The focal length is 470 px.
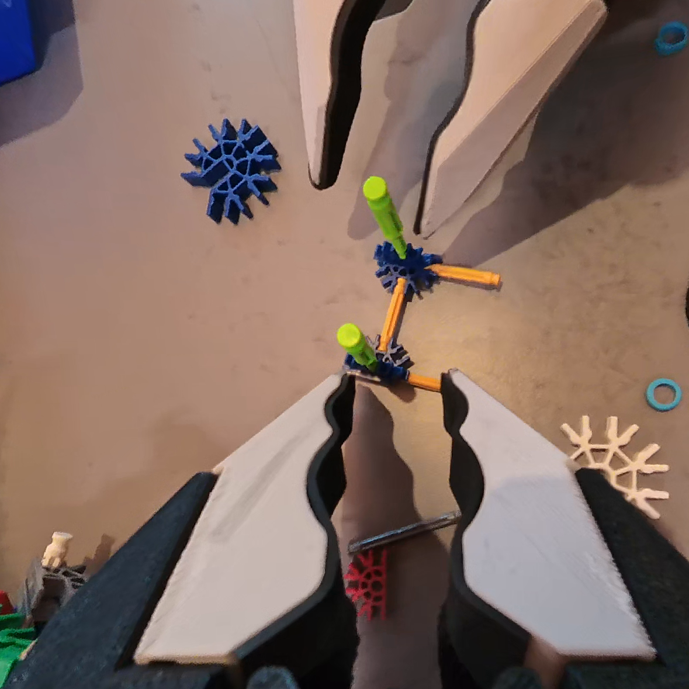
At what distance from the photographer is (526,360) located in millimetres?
148

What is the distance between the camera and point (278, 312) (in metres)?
0.181

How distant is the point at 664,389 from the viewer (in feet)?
0.431

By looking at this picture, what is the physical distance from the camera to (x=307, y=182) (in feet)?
0.626

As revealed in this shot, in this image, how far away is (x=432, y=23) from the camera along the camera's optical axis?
0.189 meters

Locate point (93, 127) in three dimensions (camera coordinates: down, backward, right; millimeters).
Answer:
(-86, -231, -101)

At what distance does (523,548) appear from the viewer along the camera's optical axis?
6.9 cm

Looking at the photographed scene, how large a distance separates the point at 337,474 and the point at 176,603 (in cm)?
4.4

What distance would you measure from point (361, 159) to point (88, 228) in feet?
0.383

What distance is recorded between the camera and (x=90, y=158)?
0.227 m

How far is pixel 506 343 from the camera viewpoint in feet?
0.496

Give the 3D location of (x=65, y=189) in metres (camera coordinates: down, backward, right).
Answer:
(-0.060, -0.228, -0.113)

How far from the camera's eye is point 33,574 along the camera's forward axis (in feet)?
0.512

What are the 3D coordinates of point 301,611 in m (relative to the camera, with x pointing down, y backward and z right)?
(0.038, -0.063, -0.006)

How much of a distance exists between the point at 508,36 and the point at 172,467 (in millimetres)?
166
